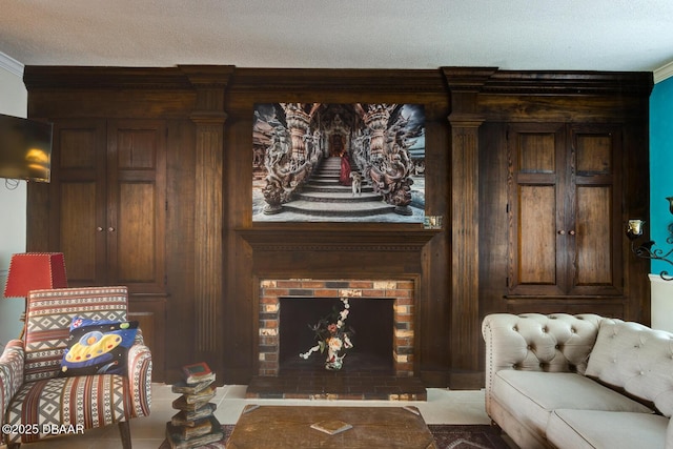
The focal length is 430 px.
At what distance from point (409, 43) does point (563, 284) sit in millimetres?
2341

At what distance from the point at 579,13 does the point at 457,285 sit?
208cm

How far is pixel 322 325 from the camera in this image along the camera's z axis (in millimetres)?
3816

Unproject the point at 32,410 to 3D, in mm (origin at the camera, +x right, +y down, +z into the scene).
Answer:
(-1507, 922, 2121)

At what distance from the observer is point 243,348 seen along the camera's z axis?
143 inches

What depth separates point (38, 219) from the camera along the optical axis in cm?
359

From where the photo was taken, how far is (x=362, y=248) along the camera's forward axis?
358 centimetres

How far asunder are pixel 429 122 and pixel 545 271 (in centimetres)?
160

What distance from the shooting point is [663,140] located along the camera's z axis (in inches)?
137

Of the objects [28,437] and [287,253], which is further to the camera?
[287,253]

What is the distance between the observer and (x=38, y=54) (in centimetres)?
331

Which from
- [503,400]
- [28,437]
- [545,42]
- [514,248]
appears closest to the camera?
[28,437]

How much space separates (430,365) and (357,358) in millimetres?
674

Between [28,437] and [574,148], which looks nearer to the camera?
[28,437]

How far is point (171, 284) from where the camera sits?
362cm

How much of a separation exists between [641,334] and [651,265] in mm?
1631

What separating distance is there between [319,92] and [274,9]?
1052mm

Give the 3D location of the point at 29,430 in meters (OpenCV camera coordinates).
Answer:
(-1.50, 1.01, 2.10)

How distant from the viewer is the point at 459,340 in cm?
354

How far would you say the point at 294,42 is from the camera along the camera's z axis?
309 cm

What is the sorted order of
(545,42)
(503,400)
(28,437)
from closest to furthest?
1. (28,437)
2. (503,400)
3. (545,42)

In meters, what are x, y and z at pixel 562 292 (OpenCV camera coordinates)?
(1.90, 0.58, 3.61)

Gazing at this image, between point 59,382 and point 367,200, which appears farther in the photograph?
point 367,200
